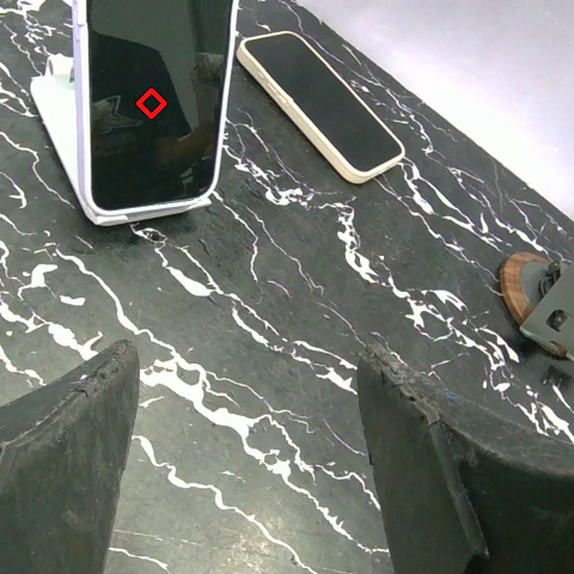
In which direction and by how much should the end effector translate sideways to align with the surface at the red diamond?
4.6 cm to the left.
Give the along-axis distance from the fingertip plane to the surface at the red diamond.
14.1 cm.
